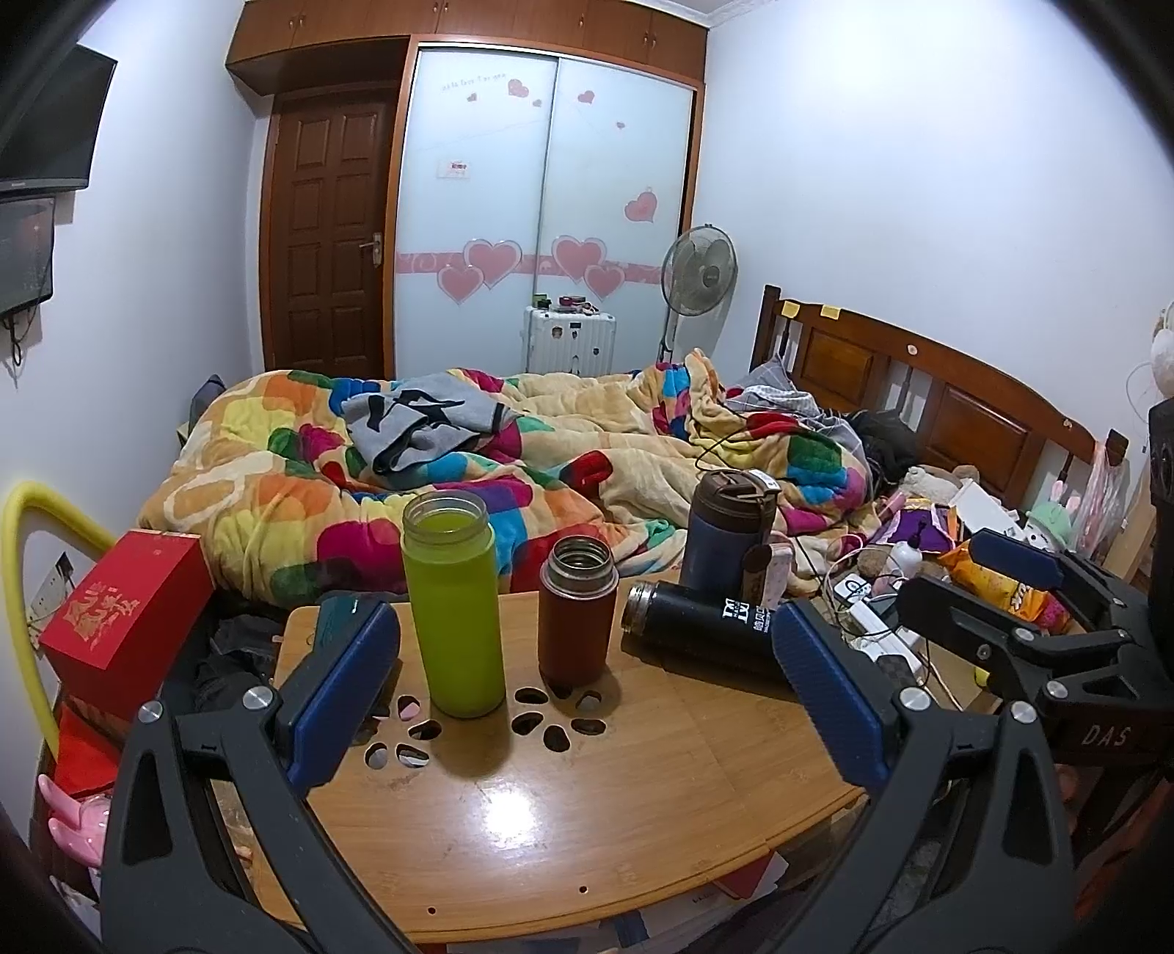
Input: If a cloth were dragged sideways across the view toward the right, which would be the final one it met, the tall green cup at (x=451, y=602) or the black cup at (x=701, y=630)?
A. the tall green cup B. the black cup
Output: B
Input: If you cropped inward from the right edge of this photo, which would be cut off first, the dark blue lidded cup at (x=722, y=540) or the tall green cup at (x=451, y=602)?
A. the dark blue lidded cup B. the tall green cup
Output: A
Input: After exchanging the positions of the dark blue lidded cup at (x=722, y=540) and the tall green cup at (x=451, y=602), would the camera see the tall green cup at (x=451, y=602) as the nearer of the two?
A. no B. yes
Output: A
